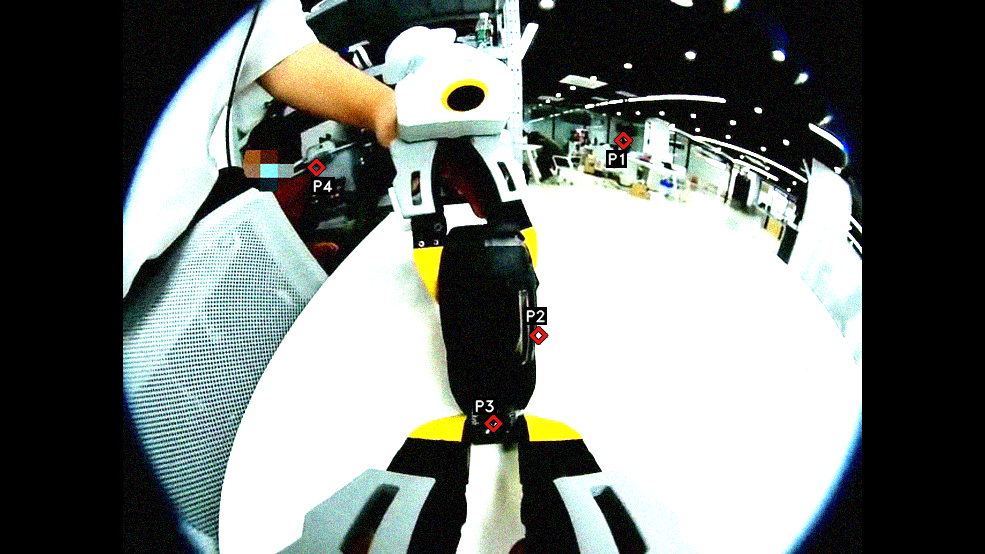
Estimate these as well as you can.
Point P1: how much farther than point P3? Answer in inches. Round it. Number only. 175
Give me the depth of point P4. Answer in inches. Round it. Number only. 35
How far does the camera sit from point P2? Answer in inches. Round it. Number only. 8
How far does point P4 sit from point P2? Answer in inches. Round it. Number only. 54
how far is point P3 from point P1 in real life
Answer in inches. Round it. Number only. 261
